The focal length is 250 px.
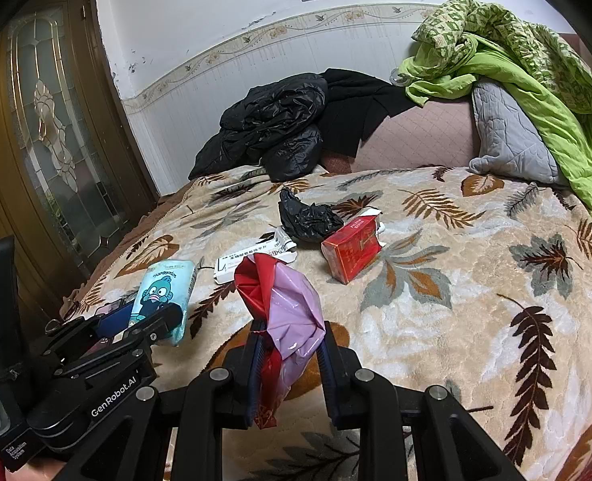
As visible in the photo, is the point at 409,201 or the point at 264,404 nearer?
the point at 264,404

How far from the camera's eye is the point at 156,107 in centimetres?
94.7

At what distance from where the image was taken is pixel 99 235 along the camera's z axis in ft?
2.63

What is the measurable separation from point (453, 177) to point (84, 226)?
4.131 ft

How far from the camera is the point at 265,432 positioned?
5.83 inches

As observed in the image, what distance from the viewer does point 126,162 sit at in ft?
3.09

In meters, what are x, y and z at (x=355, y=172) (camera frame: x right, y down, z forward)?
(0.157, -0.182, 0.626)

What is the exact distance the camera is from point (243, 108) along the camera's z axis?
2.369 feet

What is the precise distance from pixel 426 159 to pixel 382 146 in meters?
0.13

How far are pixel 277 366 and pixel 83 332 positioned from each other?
0.16 metres

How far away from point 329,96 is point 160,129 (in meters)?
0.87

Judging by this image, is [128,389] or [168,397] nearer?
[168,397]

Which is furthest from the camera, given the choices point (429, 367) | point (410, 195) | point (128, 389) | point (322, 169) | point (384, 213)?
point (322, 169)

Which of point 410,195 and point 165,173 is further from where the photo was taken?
point 165,173

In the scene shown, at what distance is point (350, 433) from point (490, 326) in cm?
16.5

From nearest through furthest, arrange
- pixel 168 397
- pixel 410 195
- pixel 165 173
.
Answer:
1. pixel 168 397
2. pixel 410 195
3. pixel 165 173

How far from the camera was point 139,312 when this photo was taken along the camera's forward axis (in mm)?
163

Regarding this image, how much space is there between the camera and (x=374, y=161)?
24.97 inches

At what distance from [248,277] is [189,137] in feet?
3.74

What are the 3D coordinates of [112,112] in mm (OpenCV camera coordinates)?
(-868, -650, 822)

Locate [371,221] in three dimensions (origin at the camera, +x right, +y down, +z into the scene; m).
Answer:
(0.090, -0.024, 0.286)

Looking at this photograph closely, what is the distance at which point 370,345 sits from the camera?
199mm

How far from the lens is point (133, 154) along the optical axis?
971 mm
